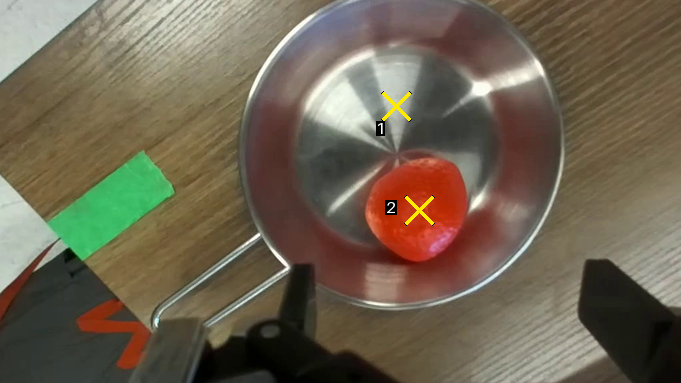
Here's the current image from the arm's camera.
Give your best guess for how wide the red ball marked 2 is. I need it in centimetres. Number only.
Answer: 5.1
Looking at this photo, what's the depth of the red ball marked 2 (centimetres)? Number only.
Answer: 23.3
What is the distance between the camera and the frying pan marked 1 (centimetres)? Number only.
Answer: 23.2
